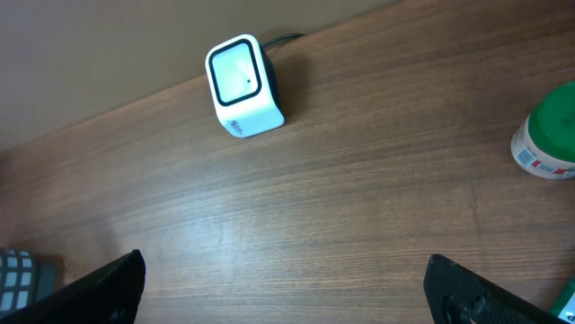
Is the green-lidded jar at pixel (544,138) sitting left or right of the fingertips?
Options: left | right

right

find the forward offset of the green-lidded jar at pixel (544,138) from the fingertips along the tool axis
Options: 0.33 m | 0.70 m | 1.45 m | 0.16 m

0.16 m

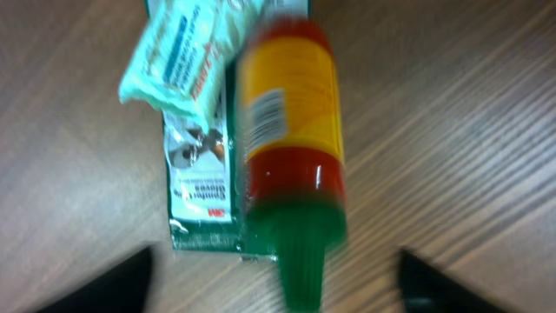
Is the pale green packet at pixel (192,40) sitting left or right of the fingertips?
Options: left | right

left

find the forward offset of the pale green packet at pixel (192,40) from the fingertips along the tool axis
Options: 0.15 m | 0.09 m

0.15 m

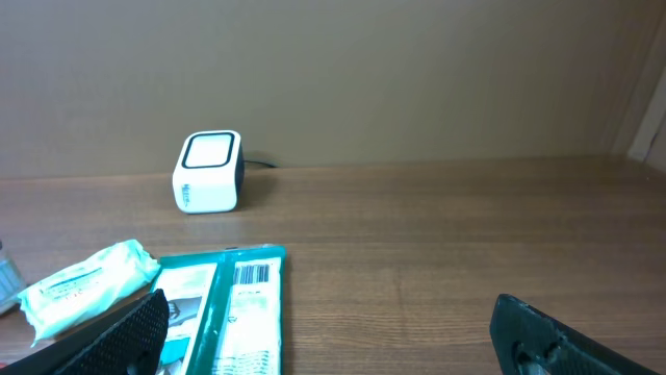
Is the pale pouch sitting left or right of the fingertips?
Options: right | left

left

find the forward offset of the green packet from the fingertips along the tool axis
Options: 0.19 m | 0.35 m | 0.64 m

0.19 m

